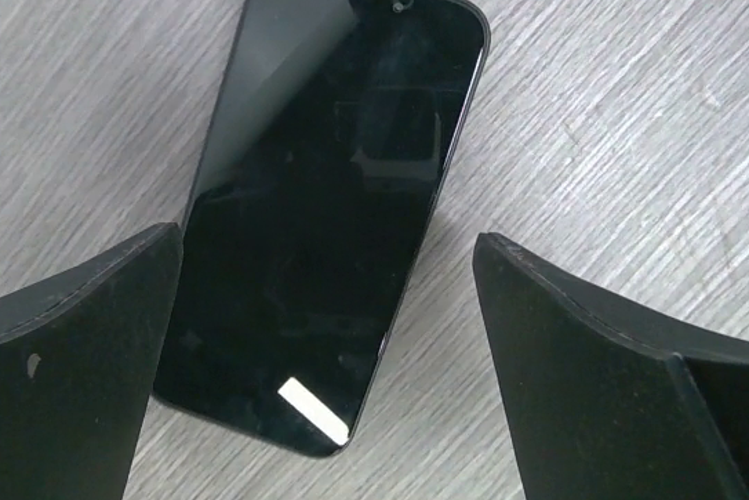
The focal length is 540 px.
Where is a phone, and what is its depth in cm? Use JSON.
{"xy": [355, 65], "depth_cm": 16.1}
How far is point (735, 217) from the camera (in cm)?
16.2
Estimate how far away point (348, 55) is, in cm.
16.1
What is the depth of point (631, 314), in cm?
9.0
